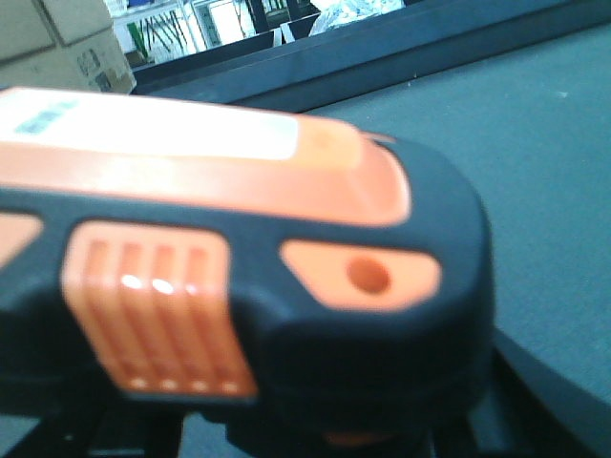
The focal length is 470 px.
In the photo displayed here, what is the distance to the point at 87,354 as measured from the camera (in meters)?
0.063

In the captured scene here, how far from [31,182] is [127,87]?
2.772 ft

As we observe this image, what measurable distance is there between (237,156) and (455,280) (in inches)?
1.53

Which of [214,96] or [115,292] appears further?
[214,96]

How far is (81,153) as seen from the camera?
74 mm

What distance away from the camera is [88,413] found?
0.243 feet

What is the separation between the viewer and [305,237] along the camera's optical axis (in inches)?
2.52

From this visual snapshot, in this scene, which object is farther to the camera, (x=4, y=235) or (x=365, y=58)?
(x=365, y=58)

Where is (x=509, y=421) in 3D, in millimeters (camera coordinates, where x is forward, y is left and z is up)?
(78, -33, -34)

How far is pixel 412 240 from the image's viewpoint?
6.4cm

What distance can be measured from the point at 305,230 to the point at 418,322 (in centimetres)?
1.9

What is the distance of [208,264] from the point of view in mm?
61

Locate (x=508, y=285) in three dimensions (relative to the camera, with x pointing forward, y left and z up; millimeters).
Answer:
(284, -121, -43)

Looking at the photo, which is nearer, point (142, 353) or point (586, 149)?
point (142, 353)

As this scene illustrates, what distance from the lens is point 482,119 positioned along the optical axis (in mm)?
485

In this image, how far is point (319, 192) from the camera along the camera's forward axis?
0.070 metres

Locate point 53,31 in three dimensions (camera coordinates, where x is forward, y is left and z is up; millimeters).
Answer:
(616, 327, 237)

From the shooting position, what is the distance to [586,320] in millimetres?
249

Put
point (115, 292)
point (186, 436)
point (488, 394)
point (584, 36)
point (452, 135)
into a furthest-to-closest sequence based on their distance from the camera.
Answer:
point (584, 36), point (452, 135), point (186, 436), point (488, 394), point (115, 292)

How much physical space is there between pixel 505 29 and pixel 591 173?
1.119ft

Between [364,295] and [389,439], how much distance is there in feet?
0.107

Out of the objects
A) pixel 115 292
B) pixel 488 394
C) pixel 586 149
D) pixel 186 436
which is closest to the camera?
pixel 115 292

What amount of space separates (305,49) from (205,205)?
1.929 feet
